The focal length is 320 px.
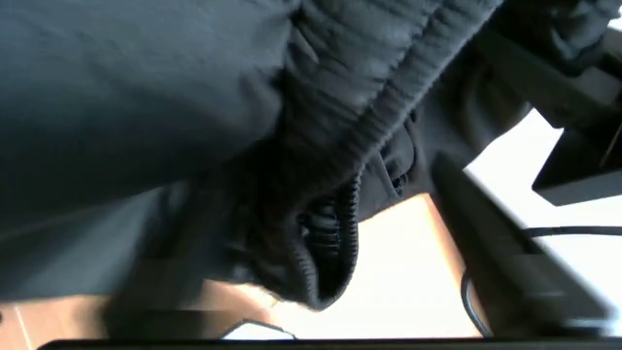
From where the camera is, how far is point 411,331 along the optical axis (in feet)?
4.084
